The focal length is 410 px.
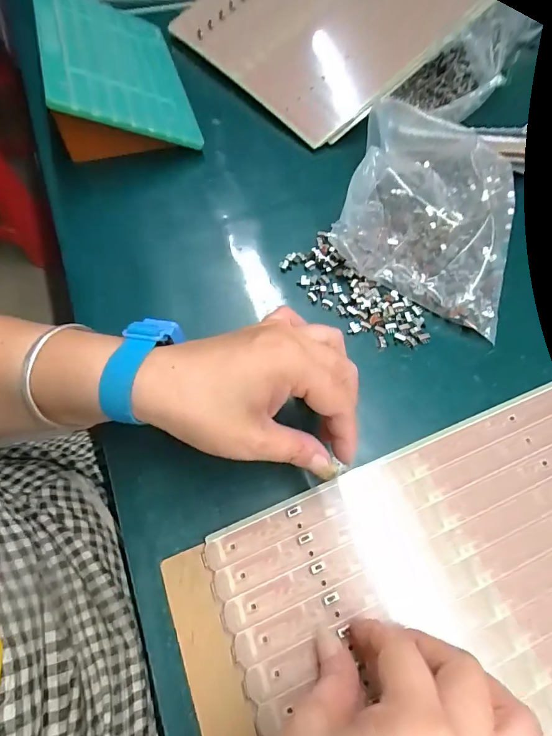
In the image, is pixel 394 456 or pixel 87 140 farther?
pixel 87 140

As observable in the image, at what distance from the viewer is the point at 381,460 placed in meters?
0.273

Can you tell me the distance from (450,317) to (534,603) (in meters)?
0.203

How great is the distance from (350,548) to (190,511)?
0.104 meters

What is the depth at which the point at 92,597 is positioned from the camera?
0.876ft

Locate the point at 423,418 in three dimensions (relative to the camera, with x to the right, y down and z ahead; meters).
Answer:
(0.106, 0.036, 0.293)

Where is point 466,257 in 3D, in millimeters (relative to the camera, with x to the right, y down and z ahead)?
(159, -93, 340)

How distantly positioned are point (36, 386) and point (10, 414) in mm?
35

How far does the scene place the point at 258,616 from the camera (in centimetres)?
23.3

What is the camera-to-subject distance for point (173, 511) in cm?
26.5

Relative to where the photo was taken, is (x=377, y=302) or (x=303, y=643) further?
(x=377, y=302)

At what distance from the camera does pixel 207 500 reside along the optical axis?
0.884 ft

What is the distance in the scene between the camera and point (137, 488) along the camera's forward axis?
0.272 m

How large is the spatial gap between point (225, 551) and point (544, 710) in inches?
7.40

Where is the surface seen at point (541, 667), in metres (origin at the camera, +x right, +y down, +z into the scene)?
(0.145, 0.163, 0.222)

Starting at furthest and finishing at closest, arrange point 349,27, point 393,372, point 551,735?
point 349,27 → point 393,372 → point 551,735

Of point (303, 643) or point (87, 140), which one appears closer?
point (303, 643)

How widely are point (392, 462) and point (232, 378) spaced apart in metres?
0.137

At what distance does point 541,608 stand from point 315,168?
1.338 feet

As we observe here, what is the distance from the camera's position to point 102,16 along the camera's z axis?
465mm

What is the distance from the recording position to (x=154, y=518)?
10.37 inches

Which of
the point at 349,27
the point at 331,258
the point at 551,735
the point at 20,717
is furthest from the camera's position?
the point at 349,27

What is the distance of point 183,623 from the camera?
0.773 feet
